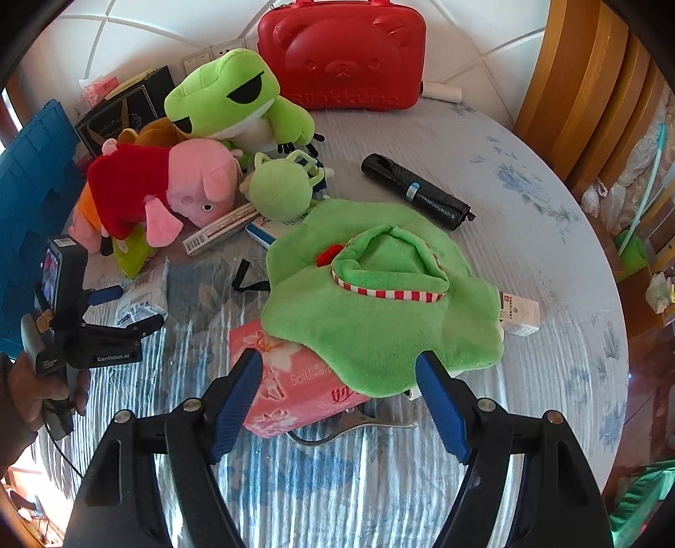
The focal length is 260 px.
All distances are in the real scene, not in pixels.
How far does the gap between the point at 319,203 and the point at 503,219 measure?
0.779 ft

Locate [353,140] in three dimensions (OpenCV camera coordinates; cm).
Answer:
(2.2, -22.3, 35.5)

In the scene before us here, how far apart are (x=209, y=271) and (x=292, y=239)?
0.11 m

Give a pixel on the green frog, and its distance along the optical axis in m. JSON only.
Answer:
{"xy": [236, 100], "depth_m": 0.182}

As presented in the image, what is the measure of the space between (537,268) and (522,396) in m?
0.16

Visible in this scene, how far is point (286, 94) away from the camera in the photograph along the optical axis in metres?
0.35

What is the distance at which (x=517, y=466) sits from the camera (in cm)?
15.9

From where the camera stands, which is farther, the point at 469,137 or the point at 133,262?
the point at 469,137

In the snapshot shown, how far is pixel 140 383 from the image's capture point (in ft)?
0.65

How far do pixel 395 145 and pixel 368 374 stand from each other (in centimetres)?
34.8

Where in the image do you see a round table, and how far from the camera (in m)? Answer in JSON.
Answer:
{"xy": [527, 235], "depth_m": 0.268}

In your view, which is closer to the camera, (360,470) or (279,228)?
(360,470)

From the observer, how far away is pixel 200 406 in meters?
0.07

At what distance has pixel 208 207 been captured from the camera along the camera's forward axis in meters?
0.24

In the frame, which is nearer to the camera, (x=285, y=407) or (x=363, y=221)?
(x=285, y=407)

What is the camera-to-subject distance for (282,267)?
0.21 meters

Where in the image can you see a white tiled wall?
(160, 25)

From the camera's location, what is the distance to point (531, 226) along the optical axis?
27.5cm

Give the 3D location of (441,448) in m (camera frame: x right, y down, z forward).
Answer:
(0.087, 0.140, 0.172)

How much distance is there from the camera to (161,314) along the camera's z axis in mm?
223
